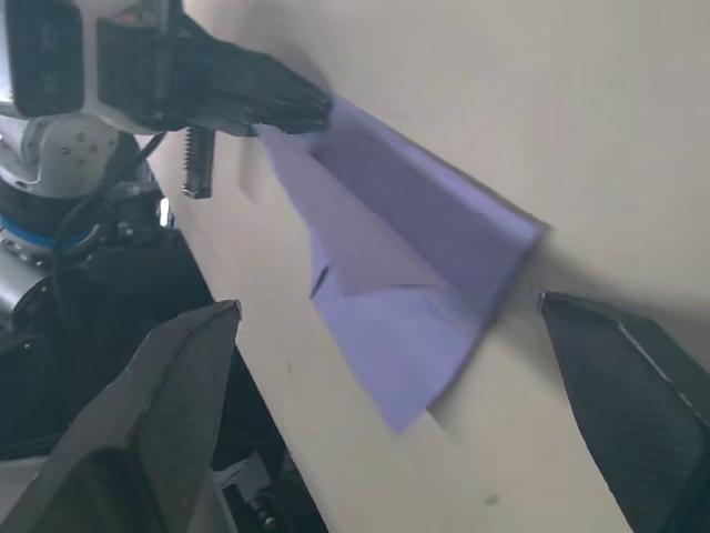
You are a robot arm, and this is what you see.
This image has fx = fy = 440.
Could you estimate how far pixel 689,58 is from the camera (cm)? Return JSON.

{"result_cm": 8.0}

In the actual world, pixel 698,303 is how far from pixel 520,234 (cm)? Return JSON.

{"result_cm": 4.0}

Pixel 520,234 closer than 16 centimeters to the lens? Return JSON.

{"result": true}

